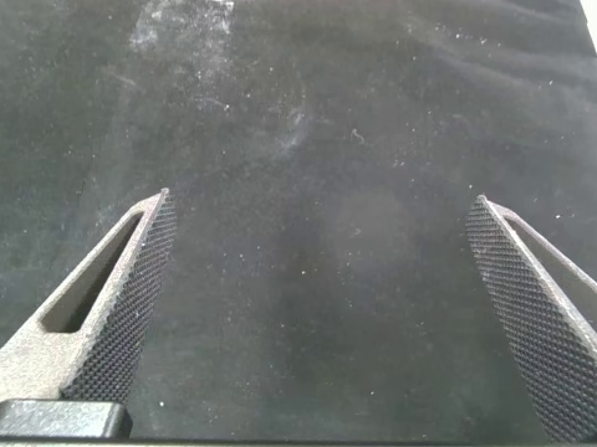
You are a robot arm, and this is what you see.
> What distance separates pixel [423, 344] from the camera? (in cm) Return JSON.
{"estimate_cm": 20.6}
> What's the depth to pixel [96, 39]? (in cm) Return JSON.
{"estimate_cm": 25.8}
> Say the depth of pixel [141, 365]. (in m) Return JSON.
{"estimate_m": 0.181}
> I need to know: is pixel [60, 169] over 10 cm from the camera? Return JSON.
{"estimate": true}
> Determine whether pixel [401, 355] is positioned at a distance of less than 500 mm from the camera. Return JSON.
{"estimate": true}
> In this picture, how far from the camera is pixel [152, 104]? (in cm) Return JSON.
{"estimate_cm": 24.2}
